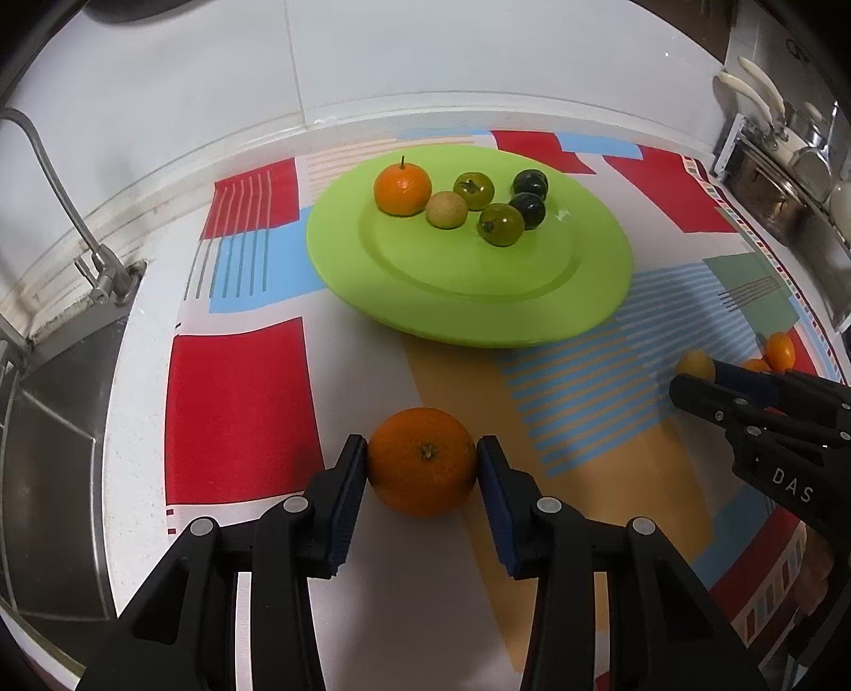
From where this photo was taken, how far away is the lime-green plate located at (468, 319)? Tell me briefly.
That's 15.2 cm.
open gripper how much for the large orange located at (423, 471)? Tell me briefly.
The large orange located at (423, 471): about 3.6 cm.
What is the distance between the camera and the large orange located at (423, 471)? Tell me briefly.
9.5 cm.
